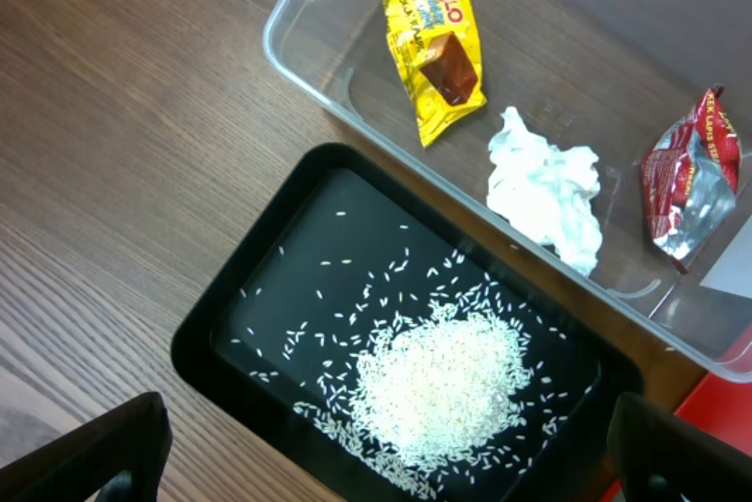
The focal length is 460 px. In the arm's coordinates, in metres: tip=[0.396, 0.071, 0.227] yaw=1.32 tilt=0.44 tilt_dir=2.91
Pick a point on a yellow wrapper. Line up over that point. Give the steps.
Yellow wrapper: pixel (423, 20)
Going straight down, the gripper lands at: (395, 296)
Error right in the image ≈ 0.014 m
Error up in the image ≈ 0.171 m
Image right, in the arm's axes = (cos(yaw), sin(yaw)) = (cos(1.32), sin(1.32)) = (0.248, 0.969)
Image up, in the arm's axes = (-sin(yaw), cos(yaw)) = (-0.969, 0.248)
Move = error right · image right + error up · image up = 0.014 · (0.248, 0.969) + 0.171 · (-0.969, 0.248) = (-0.162, 0.056) m
Goal = tip + move = (0.396, 0.071) + (-0.162, 0.056) = (0.234, 0.127) m
Distance to move = √((-0.162)² + 0.056²) = 0.171 m
Lined up to begin with (within 0.02 m)? 0.171 ≥ 0.02, so no
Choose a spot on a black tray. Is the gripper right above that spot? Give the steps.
Black tray: pixel (259, 301)
Going straight down, the gripper lands at: (395, 296)
Error right in the image ≈ -0.099 m
Error up in the image ≈ -0.006 m
Image right, in the arm's axes = (cos(yaw), sin(yaw)) = (cos(1.32), sin(1.32)) = (0.248, 0.969)
Image up, in the arm's axes = (-sin(yaw), cos(yaw)) = (-0.969, 0.248)
Move = error right · image right + error up · image up = -0.099 · (0.248, 0.969) + (-0.006) · (-0.969, 0.248) = (-0.019, -0.097) m
Goal = tip + move = (0.396, 0.071) + (-0.019, -0.097) = (0.377, -0.026) m
Distance to move = √((-0.019)² + (-0.097)²) = 0.099 m
Lined up (within 0.02 m)? 0.099 ≥ 0.02, so no
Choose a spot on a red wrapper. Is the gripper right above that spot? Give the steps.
Red wrapper: pixel (692, 162)
Going straight down, the gripper lands at: (395, 296)
Error right in the image ≈ 0.181 m
Error up in the image ≈ 0.090 m
Image right, in the arm's axes = (cos(yaw), sin(yaw)) = (cos(1.32), sin(1.32)) = (0.248, 0.969)
Image up, in the arm's axes = (-sin(yaw), cos(yaw)) = (-0.969, 0.248)
Move = error right · image right + error up · image up = 0.181 · (0.248, 0.969) + 0.090 · (-0.969, 0.248) = (-0.042, 0.198) m
Goal = tip + move = (0.396, 0.071) + (-0.042, 0.198) = (0.354, 0.269) m
Distance to move = √((-0.042)² + 0.198²) = 0.202 m
Lined up (within 0.02 m)? 0.202 ≥ 0.02, so no
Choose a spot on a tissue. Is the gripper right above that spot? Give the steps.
Tissue: pixel (544, 178)
Going straight down, the gripper lands at: (395, 296)
Error right in the image ≈ 0.096 m
Error up in the image ≈ 0.081 m
Image right, in the arm's axes = (cos(yaw), sin(yaw)) = (cos(1.32), sin(1.32)) = (0.248, 0.969)
Image up, in the arm's axes = (-sin(yaw), cos(yaw)) = (-0.969, 0.248)
Move = error right · image right + error up · image up = 0.096 · (0.248, 0.969) + 0.081 · (-0.969, 0.248) = (-0.055, 0.113) m
Goal = tip + move = (0.396, 0.071) + (-0.055, 0.113) = (0.341, 0.184) m
Distance to move = √((-0.055)² + 0.113²) = 0.126 m
Lined up (within 0.02 m)? 0.126 ≥ 0.02, so no
